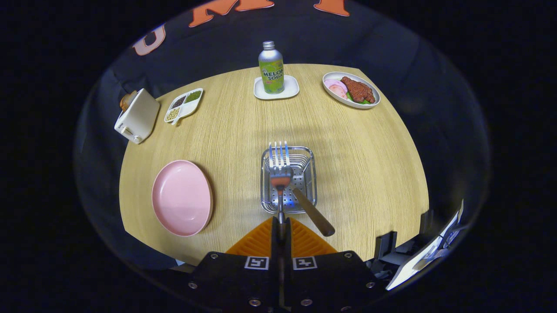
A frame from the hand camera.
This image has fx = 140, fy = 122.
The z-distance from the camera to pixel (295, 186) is 26.1 cm.
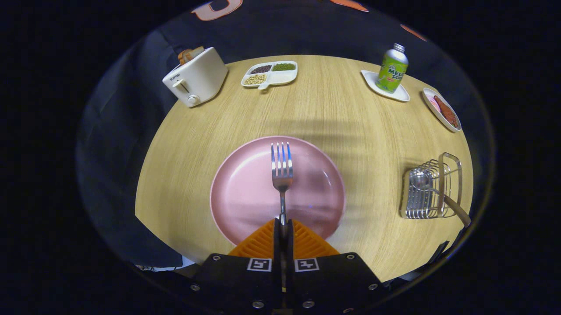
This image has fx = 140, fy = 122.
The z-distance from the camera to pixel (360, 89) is 27.6 cm.
